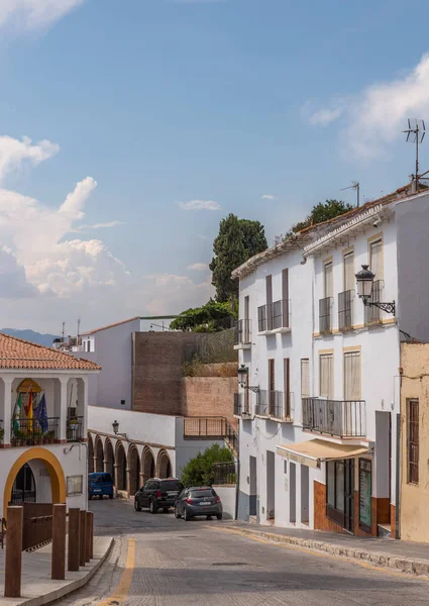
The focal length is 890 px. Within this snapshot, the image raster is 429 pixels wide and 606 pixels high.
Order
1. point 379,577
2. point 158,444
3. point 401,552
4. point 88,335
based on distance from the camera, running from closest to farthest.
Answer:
1. point 379,577
2. point 401,552
3. point 158,444
4. point 88,335

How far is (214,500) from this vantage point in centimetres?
3681

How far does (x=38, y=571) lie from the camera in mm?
12141

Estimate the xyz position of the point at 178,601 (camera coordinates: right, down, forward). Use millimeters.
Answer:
(-422, 3468, 10336)

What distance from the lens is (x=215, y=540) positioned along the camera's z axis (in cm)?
2344

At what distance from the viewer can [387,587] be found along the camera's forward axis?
38.6 feet

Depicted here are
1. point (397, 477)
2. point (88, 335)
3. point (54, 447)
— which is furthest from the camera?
point (88, 335)

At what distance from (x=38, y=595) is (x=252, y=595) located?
2736 mm

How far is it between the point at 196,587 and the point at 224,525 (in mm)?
21786

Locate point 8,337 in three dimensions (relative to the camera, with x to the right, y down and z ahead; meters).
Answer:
(-8.85, 1.50, 38.22)

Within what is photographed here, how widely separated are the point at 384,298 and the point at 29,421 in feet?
57.0

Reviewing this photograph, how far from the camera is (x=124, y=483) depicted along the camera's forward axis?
2178 inches

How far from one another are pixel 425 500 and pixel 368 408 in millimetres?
4172

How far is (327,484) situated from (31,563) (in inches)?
616

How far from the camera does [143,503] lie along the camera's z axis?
43.6 metres

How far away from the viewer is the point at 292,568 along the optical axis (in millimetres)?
14820

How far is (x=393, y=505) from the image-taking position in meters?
20.9

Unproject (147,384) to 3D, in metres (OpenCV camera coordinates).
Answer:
(-4.96, 6.05, 66.19)

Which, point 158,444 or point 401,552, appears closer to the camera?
point 401,552

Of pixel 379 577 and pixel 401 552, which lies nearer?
pixel 379 577

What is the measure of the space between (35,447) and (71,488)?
8.11 feet

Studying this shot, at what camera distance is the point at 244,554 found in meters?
18.1

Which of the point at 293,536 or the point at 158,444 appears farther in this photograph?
the point at 158,444
